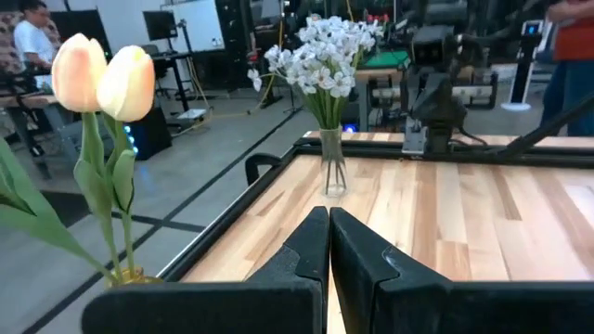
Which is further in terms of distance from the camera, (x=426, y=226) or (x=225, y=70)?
(x=225, y=70)

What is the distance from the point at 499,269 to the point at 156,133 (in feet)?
12.257

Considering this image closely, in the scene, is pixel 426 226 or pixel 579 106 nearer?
pixel 426 226

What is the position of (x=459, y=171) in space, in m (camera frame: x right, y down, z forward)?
(0.355, 0.003, 0.664)

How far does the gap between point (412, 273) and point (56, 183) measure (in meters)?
3.951

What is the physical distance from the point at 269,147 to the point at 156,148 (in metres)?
1.379

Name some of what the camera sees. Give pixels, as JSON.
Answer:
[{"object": "clear vase", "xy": [332, 162]}]

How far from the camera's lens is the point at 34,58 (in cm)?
291.6

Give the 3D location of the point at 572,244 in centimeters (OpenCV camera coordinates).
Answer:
(40.0, 11.0, 43.7)

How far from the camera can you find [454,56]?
0.437m

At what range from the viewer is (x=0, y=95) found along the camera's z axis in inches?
113.31

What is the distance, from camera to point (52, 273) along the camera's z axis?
182.7cm

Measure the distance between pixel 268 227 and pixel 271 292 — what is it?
1.749 ft

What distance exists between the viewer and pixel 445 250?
45.5 cm

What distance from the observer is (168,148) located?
3.673 m

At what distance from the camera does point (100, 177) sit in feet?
0.700

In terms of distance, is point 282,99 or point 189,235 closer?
point 189,235

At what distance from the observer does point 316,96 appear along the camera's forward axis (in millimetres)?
523
